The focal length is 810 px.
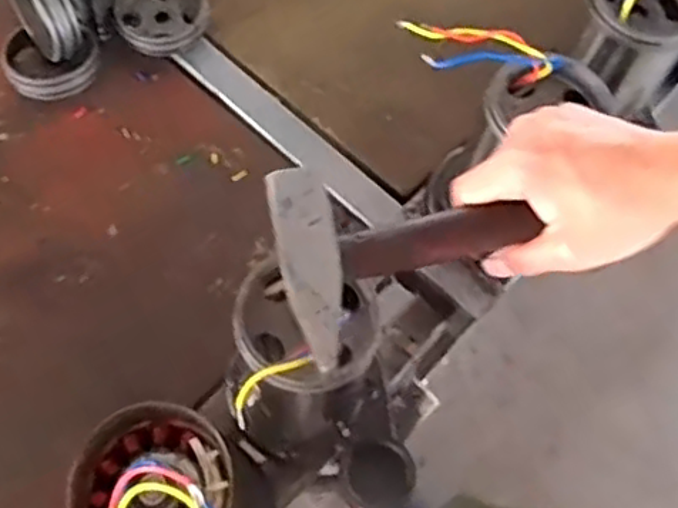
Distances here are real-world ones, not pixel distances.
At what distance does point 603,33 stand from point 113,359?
47.5 centimetres

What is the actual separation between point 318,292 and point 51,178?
0.408 metres

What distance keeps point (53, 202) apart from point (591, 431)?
108.8 cm

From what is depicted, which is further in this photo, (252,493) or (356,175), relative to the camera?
(356,175)

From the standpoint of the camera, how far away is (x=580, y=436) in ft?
4.833

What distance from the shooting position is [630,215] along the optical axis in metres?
0.419

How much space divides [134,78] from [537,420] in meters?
0.997

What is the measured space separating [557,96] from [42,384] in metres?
0.467

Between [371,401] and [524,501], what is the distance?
0.934 meters

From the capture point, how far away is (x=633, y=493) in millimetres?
1465

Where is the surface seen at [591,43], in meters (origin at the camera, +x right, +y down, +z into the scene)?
(0.201, -0.168, 0.635)

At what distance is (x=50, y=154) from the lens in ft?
2.435

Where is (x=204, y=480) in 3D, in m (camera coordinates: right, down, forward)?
(-0.081, 0.134, 0.503)

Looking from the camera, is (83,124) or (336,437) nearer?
(336,437)

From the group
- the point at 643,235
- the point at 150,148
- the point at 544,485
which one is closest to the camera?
the point at 643,235

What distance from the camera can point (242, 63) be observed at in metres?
0.781

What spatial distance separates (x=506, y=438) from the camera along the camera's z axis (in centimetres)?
147.5

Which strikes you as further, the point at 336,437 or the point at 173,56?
the point at 173,56

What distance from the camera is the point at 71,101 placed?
76.5cm

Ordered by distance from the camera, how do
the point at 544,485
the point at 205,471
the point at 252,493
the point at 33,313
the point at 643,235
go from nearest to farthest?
the point at 643,235 < the point at 205,471 < the point at 252,493 < the point at 33,313 < the point at 544,485

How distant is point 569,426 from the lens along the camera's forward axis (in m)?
1.471

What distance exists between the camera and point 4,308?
2.247ft

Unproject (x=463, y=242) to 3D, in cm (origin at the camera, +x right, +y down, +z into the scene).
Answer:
(6.8, -0.7, 44.9)
